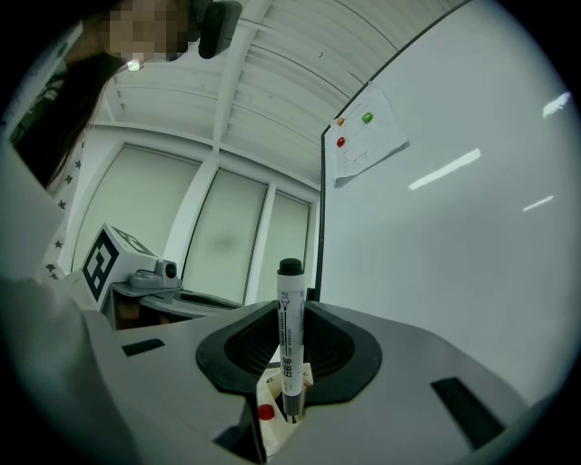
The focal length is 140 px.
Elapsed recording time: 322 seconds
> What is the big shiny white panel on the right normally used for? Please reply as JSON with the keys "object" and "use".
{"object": "whiteboard", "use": "writing and drawing on with erasable markers, or pinning up notes with magnets"}
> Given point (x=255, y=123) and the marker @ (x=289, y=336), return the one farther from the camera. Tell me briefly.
Point (x=255, y=123), by depth.
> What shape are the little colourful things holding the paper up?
Small and round
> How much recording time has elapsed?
322 seconds
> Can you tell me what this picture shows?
A wide-angle view from a gripper holding a pen upright in a bright room, with a large glossy board on the right, tall windows behind and part of a person at the upper left.
